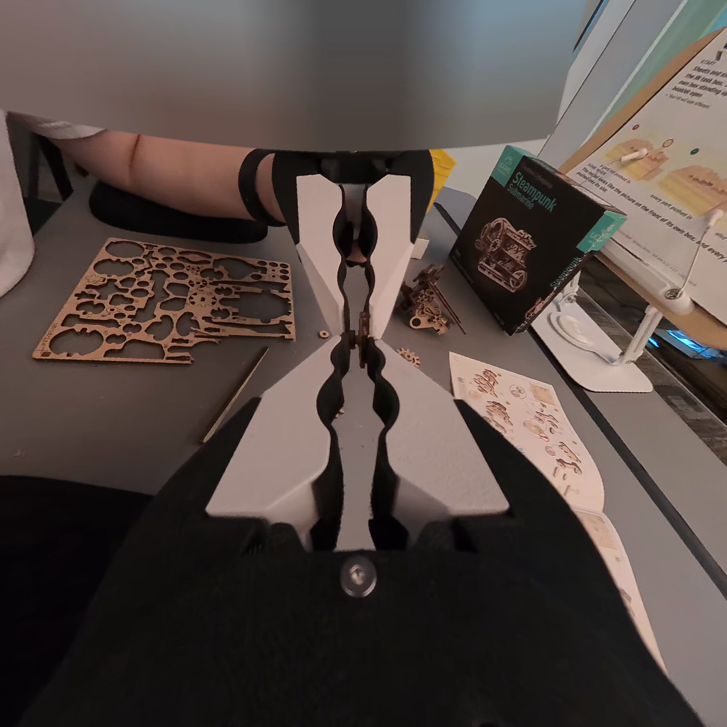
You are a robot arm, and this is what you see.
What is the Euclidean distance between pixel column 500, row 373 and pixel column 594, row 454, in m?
0.124 m
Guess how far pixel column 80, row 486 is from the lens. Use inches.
6.5 in
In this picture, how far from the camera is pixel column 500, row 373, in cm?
36.4 cm
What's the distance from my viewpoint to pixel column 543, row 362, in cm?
40.7 cm
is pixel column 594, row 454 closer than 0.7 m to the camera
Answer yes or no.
yes
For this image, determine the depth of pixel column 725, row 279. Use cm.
28.1 cm
